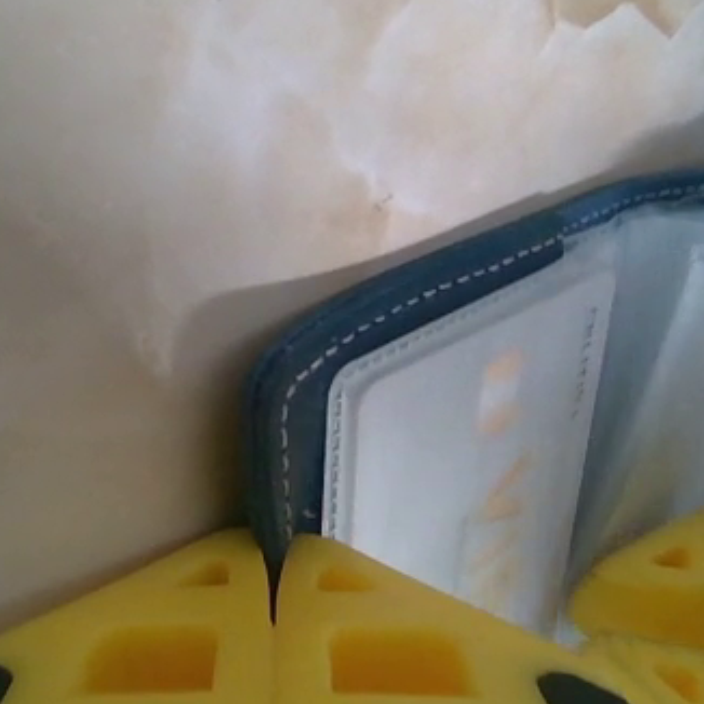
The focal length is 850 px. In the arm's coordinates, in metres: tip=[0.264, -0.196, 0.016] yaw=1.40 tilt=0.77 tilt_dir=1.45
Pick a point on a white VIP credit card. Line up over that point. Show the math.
White VIP credit card: at (461, 424)
Going straight down, the gripper lands at: (251, 563)
Offset right in the image ≈ 0.028 m
Offset up in the image ≈ 0.010 m
Image right, in the arm's axes = (cos(yaw), sin(yaw)) = (cos(1.40), sin(1.40)) = (0.170, 0.985)
Image up, in the arm's axes = (-sin(yaw), cos(yaw)) = (-0.985, 0.170)
Move = offset right × image right + offset up × image up = 0.028 × (0.170, 0.985) + 0.010 × (-0.985, 0.170) = (-0.005, 0.029) m
Target = tip + move = (0.264, -0.196) + (-0.005, 0.029) = (0.259, -0.167) m
Distance to move = √((-0.005)² + 0.029²) = 0.029 m
Lined up already (within 0.02 m)? 0.029 ≥ 0.02, so no
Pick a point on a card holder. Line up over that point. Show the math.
Card holder: at (547, 387)
Going straight down, the gripper lands at: (251, 563)
Offset right in the image ≈ 0.046 m
Offset up in the image ≈ 0.008 m
Image right, in the arm's axes = (cos(yaw), sin(yaw)) = (cos(1.40), sin(1.40)) = (0.170, 0.985)
Image up, in the arm's axes = (-sin(yaw), cos(yaw)) = (-0.985, 0.170)
Move = offset right × image right + offset up × image up = 0.046 × (0.170, 0.985) + 0.008 × (-0.985, 0.170) = (0.000, 0.047) m
Target = tip + move = (0.264, -0.196) + (0.000, 0.047) = (0.264, -0.149) m
Distance to move = √(0.000² + 0.047²) = 0.047 m
Lined up already (within 0.02 m)? 0.047 ≥ 0.02, so no
